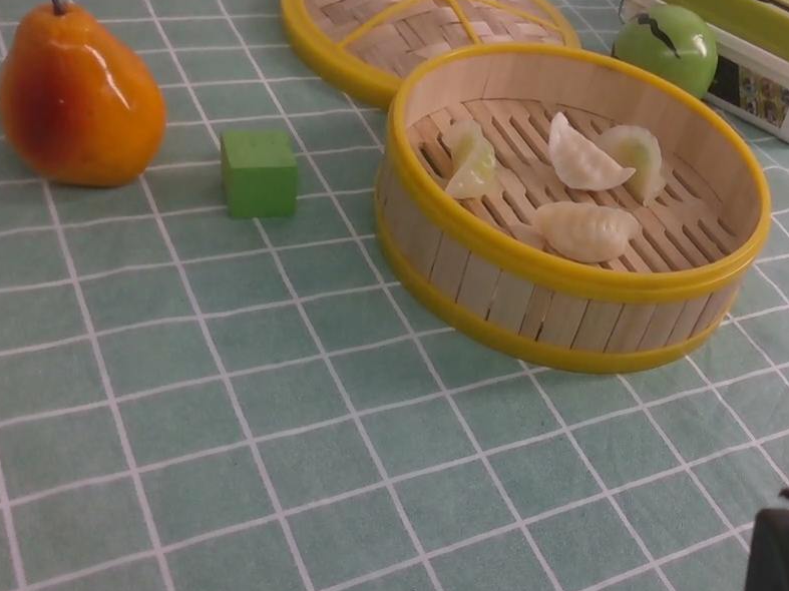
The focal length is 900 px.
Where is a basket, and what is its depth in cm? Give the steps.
Location: (617, 315)
Endpoints: (387, 137), (741, 278)
Span in pixels = sqrt((741 - 387)^2 + (278 - 137)^2) = 381 px
True span: about 19.9 cm
Distance from the camera = focal length * true span / span in pixels = 900 * 19.9 / 381 = 47.0 cm
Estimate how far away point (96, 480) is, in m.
0.370
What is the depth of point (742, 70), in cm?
66.8
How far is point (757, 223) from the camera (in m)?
0.497
